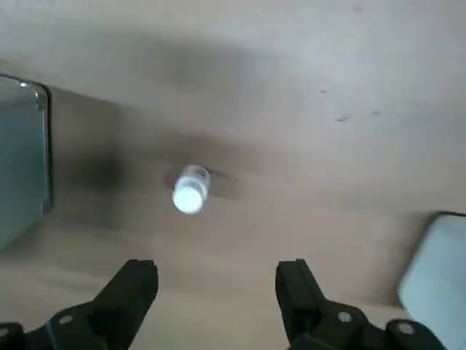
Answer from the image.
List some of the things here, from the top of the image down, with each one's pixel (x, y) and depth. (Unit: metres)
1. white bottle: [190, 192], 0.283 m
2. gray tray: [25, 194], 0.307 m

